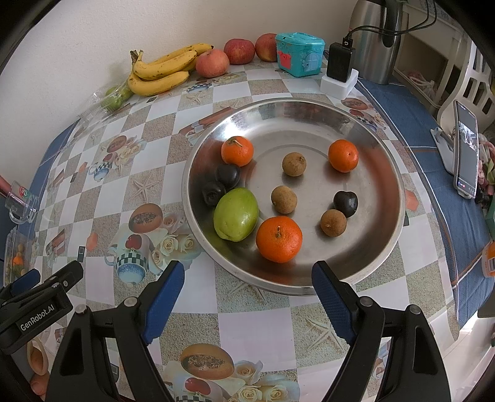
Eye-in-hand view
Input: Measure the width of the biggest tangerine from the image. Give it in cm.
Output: 3.9 cm.
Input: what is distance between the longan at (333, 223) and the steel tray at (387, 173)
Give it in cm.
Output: 9.6 cm.
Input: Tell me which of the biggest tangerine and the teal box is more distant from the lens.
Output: The teal box.
